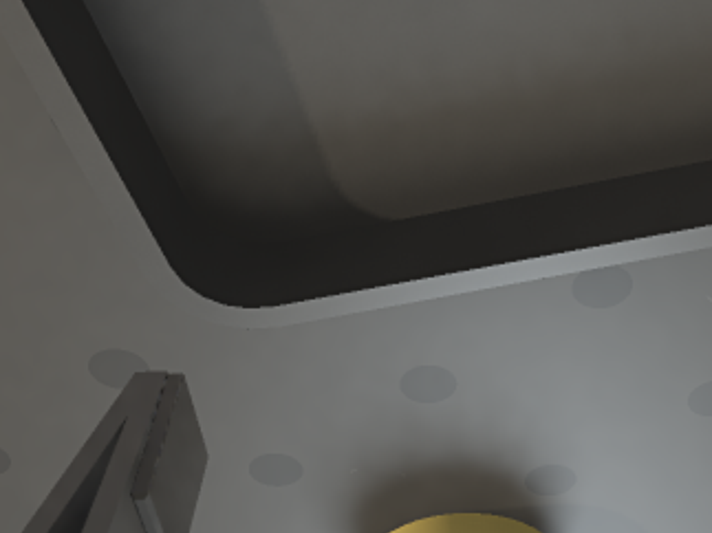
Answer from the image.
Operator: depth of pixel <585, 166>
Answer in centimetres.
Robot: Looks like 24.7 cm.
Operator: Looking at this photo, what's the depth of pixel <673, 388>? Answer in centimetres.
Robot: The camera is 30.1 cm from pixel <673, 388>.
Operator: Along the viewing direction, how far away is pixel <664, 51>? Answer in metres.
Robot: Around 0.225 m.
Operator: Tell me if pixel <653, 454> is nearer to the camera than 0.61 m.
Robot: yes
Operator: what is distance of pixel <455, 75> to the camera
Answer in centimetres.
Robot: Somewhere near 23.2 cm.
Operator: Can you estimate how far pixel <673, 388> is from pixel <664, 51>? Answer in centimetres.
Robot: Best guess: 11.2 cm.
